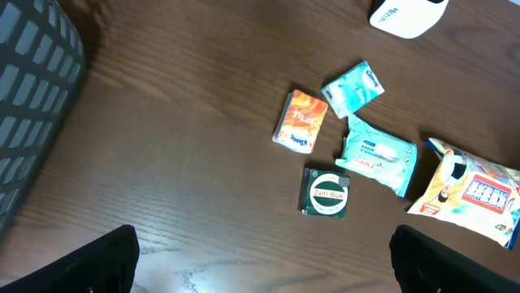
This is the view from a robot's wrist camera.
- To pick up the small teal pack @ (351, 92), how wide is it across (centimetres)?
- 5.0 cm
